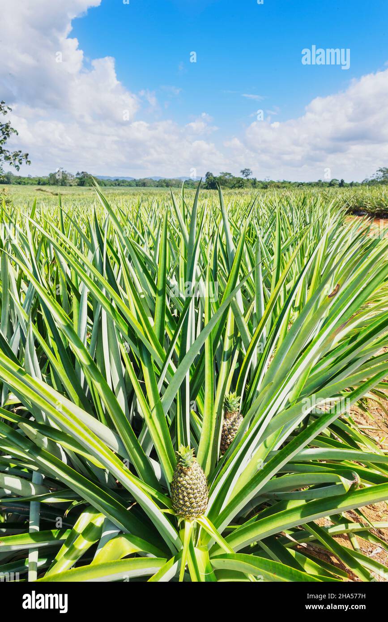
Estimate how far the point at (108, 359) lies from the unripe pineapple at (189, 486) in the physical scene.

They're about 0.475 metres apart.

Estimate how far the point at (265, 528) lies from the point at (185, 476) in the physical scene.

They're about 0.229 metres apart.

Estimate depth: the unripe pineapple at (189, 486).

0.938 metres from the camera.

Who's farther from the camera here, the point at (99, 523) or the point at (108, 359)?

It's the point at (108, 359).

